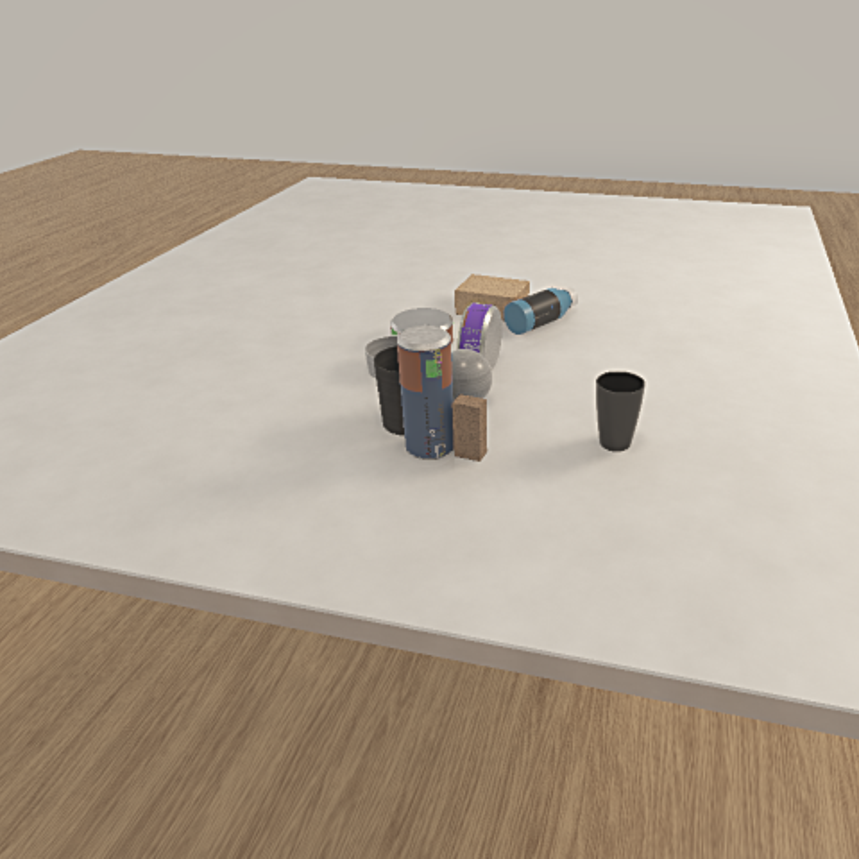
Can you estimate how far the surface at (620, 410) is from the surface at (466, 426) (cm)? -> 15.8 centimetres.
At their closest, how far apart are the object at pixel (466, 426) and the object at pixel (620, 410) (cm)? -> 11.5 centimetres.
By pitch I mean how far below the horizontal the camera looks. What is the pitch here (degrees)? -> 32 deg.
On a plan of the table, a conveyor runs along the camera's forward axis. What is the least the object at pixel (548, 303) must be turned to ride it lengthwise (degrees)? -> 53 deg.
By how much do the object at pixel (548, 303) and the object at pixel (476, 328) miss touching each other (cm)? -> 6.4 centimetres.
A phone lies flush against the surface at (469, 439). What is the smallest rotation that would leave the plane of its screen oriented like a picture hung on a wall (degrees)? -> 0 deg.
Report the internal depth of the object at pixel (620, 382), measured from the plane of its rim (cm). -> 6.7 centimetres.
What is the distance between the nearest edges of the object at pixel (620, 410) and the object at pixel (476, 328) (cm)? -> 17.4 centimetres.
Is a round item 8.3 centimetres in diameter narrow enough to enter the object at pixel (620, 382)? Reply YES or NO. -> NO.
